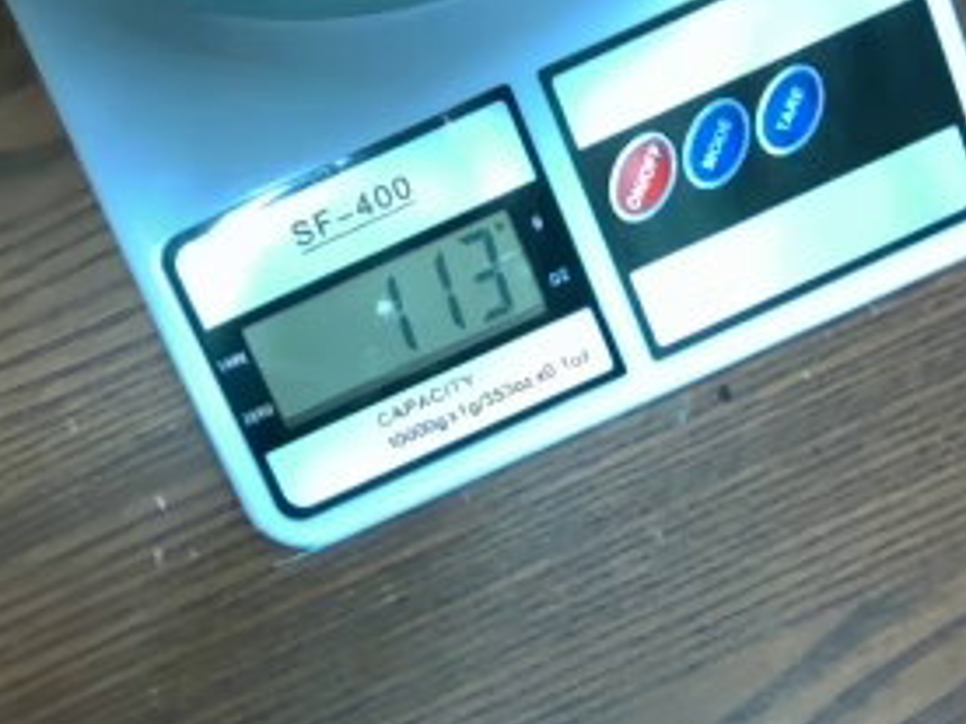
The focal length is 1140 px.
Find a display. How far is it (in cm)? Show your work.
Pixel: (449, 292)
Endpoints: (264, 376), (526, 260)
Span in the image = √((526 - 264)² + (376 - 260)²) = 287 px
Real span ≈ 5.2 cm
Depth = focal length · real span / span in the image = 1140 · 5.2 / 287 = 20.7 cm
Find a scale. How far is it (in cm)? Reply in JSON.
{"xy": [481, 208], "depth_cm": 20.3}
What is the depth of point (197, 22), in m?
0.198
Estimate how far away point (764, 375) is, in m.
0.223
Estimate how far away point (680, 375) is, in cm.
21.0
